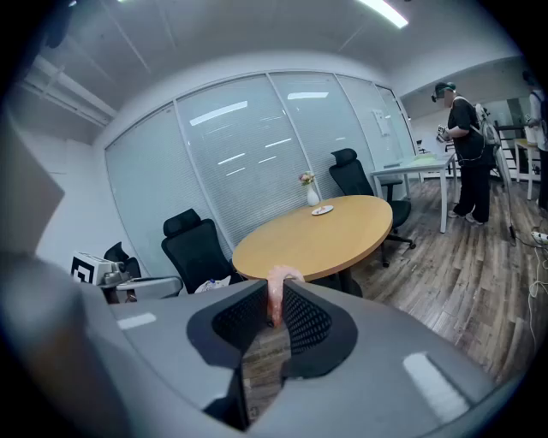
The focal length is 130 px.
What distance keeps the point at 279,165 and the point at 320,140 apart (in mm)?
603

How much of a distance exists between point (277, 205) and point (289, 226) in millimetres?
508

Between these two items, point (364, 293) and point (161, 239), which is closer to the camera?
point (364, 293)

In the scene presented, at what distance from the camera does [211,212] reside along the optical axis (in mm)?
1196

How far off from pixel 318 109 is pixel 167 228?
2.112 metres

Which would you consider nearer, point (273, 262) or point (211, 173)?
point (273, 262)

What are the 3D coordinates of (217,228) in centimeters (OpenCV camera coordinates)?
(-58.0, 12.1, 122.7)

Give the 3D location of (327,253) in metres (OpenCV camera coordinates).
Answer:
(0.186, 0.130, 0.428)

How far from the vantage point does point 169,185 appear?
3.503 feet

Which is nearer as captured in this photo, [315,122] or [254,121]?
[254,121]

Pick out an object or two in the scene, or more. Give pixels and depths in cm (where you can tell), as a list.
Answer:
- shrimp [276,287]
- white vase [312,196]: 111.7 cm

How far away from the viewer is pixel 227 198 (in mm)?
1230

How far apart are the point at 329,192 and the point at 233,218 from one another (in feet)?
3.640

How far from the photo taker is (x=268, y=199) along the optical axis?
1.312 meters

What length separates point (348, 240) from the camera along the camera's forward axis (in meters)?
0.440

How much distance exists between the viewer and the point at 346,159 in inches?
48.00

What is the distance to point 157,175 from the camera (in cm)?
102.3

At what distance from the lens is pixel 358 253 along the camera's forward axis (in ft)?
1.161
